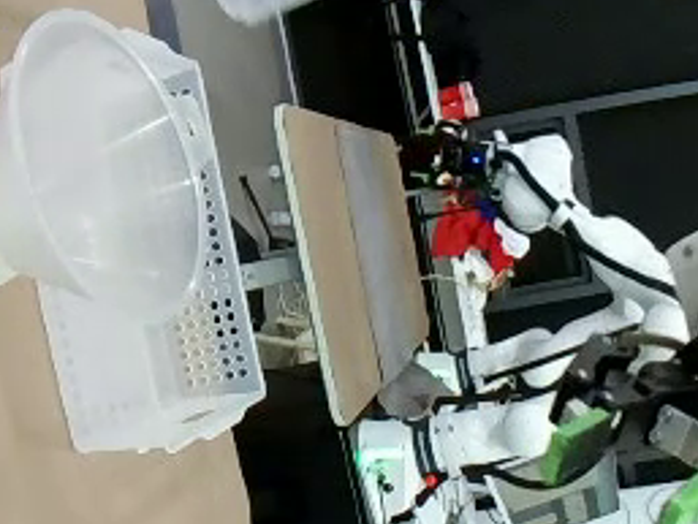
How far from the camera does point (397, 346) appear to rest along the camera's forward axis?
7.707 feet

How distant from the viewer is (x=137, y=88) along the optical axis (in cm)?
32.6

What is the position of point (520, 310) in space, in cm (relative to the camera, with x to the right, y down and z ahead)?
(81.8, 22.9, 465.7)

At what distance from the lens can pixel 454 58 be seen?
4450mm

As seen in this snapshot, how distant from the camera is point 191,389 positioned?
80.5 centimetres

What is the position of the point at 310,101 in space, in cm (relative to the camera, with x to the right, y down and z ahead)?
(-20.0, -82.1, 498.2)

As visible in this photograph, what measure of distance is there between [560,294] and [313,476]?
290.8 cm

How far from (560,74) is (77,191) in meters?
4.59

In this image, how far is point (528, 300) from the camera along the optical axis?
4.63 metres

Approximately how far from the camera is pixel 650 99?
454.0 centimetres

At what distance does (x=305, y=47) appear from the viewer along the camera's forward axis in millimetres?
5039

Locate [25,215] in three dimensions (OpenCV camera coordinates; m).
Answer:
(-0.095, -0.015, 0.278)

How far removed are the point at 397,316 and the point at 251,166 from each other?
201.6cm

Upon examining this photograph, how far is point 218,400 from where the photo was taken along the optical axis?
2.447ft

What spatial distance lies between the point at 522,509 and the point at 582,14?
272.5 cm

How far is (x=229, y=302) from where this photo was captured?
820mm
